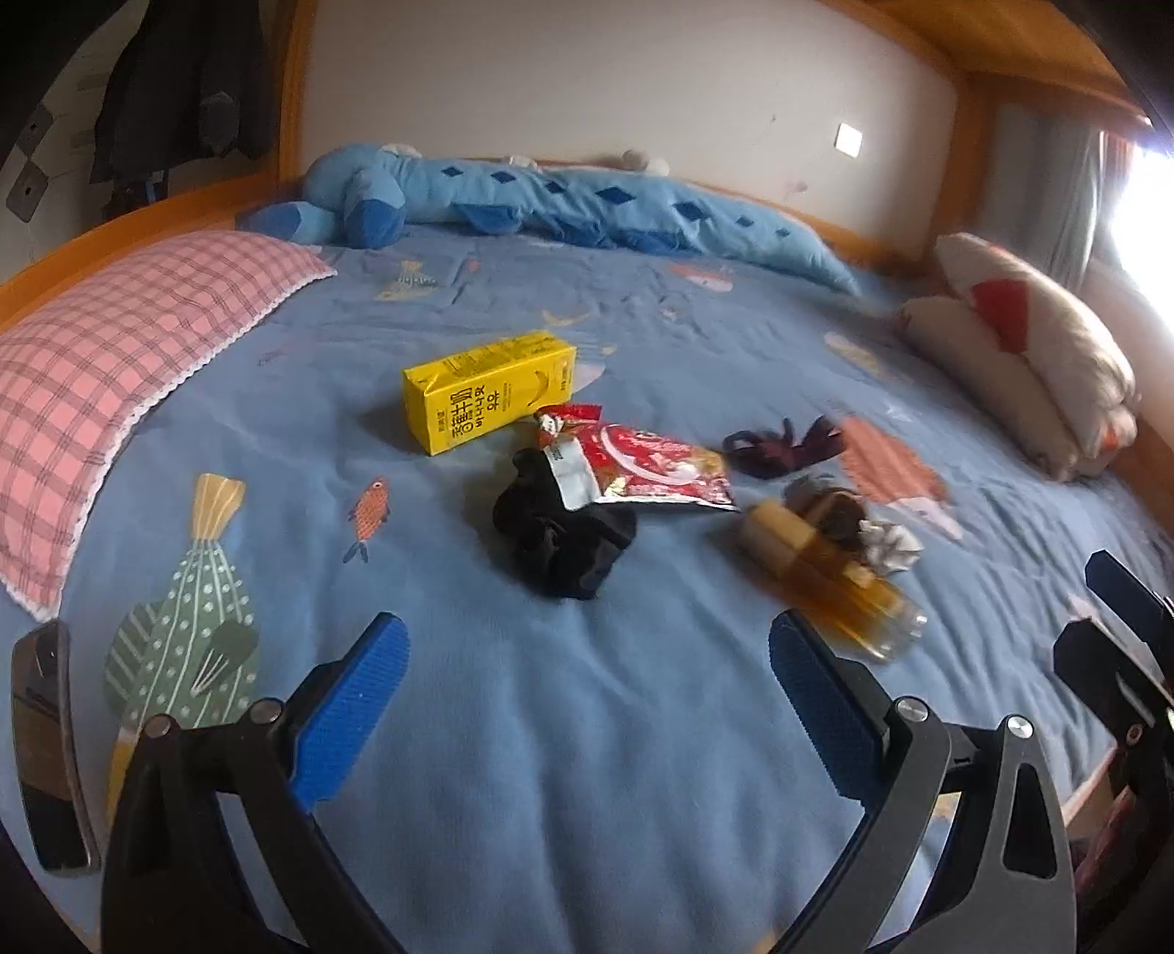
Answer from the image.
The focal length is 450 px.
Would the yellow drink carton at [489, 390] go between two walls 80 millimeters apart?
yes
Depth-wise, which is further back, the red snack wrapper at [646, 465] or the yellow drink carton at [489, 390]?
I'd go with the yellow drink carton.
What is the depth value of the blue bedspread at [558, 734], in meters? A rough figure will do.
Somewhere near 0.16 meters.
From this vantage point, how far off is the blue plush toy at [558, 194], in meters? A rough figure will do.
The depth is 0.83 meters.
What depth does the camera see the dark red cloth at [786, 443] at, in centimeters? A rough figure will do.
That's 34 centimeters.
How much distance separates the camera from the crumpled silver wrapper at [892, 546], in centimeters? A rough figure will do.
The crumpled silver wrapper at [892, 546] sits about 21 centimeters away.
